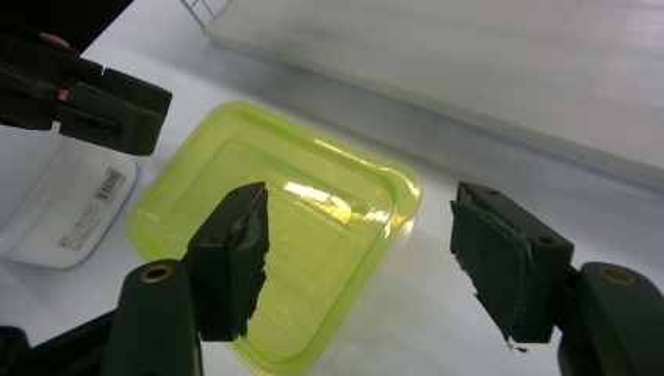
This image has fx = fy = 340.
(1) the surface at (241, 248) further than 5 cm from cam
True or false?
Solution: True
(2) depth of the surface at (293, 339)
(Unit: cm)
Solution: The surface at (293, 339) sits about 19.4 cm away.
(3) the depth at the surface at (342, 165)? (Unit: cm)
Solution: 18.3 cm.
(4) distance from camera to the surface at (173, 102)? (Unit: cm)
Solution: Maybe 32.8 cm.
